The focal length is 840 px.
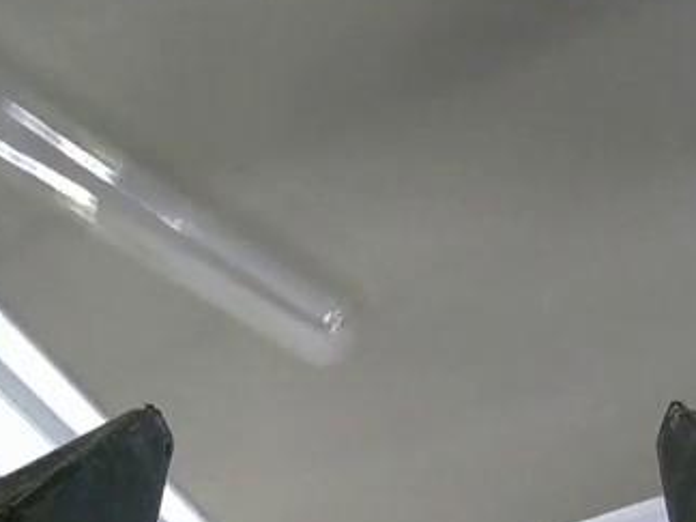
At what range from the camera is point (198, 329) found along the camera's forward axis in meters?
0.23

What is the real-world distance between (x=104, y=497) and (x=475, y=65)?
0.12m

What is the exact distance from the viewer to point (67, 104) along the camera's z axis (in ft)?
0.63

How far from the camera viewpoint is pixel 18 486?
10.8cm

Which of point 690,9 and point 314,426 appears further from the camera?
point 314,426

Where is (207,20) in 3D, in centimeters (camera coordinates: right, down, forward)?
(-2.8, -4.9, 18.0)

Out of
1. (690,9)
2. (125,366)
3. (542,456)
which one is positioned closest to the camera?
(690,9)

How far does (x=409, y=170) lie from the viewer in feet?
0.65

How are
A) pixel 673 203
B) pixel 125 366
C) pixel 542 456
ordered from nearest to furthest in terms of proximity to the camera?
pixel 673 203
pixel 125 366
pixel 542 456

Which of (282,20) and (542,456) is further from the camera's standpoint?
(542,456)

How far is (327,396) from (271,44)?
103 mm

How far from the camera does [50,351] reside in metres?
0.23

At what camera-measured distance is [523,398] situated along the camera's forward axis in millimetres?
241

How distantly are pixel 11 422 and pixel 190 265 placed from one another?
0.263ft

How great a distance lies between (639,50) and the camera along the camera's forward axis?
0.18m

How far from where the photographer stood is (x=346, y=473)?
260 mm

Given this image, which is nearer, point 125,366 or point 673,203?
point 673,203

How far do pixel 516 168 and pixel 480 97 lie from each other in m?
0.02

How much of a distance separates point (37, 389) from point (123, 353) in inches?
1.10

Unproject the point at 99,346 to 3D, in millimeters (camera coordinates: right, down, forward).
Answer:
(-66, 23, 231)

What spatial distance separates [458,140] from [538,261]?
4.0 cm

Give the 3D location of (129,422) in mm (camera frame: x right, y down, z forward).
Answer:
(-35, 26, 140)

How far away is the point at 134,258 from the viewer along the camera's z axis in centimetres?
21.5
